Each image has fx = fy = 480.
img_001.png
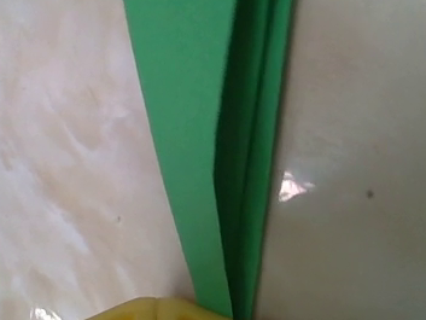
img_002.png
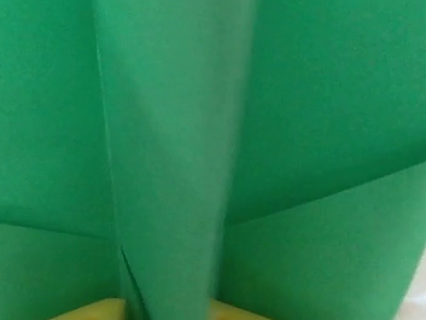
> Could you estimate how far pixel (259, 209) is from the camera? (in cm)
Approximately 9.0 centimetres.
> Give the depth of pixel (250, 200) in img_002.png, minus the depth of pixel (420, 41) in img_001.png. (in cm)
3.1 centimetres.
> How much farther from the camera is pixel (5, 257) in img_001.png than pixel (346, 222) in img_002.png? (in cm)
3.8 centimetres.
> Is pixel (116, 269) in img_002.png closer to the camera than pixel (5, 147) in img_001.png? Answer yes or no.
Yes.
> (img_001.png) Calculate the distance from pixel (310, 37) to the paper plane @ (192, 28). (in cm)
Approximately 1.9 centimetres.
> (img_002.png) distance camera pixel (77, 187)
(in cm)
Approximately 8.8 centimetres.
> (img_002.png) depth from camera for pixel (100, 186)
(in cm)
Approximately 8.9 centimetres.
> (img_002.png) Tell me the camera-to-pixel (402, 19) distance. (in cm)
Approximately 9.0 centimetres.
